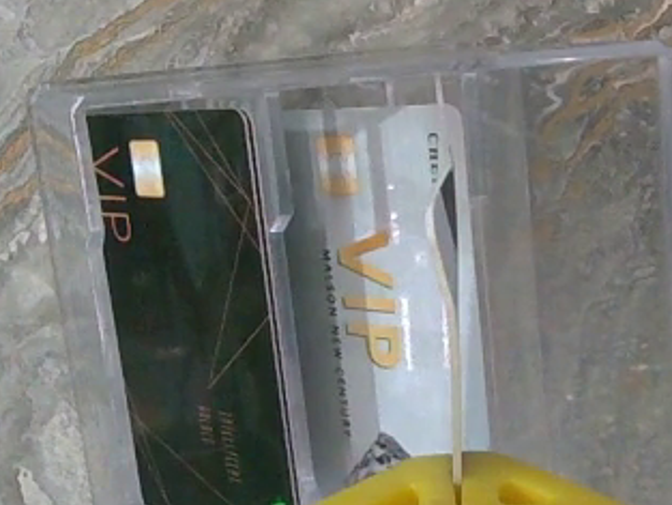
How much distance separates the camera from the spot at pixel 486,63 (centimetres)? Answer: 19.3 centimetres
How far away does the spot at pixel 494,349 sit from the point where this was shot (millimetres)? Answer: 210 millimetres
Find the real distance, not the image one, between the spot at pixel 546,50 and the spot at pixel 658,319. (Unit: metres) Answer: 0.076 metres
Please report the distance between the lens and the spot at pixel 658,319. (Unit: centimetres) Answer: 21.3 centimetres
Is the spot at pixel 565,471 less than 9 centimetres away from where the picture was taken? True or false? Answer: false
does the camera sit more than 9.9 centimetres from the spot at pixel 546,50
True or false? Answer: true
